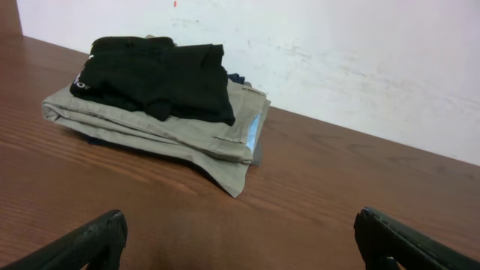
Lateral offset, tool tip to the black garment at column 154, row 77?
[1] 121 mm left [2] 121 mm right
1

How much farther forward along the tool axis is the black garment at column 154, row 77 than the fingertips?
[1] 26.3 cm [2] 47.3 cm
1

